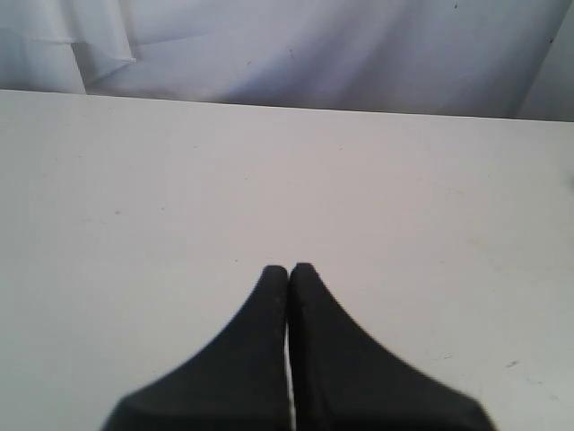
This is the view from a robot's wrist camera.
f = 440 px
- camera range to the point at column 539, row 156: 58.9 cm
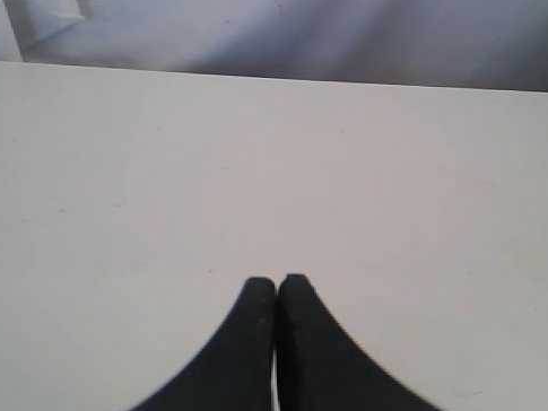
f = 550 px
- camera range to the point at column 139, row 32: 79.8 cm
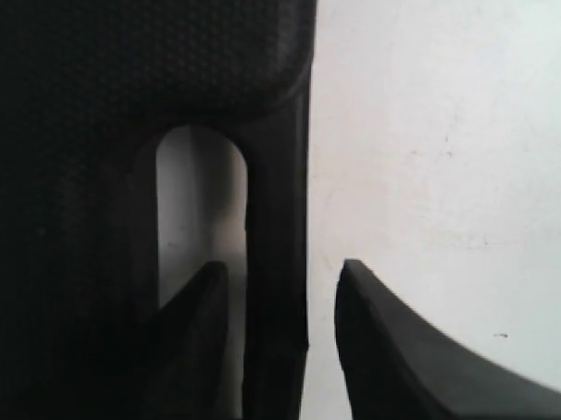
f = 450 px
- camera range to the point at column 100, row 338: 9.2 cm
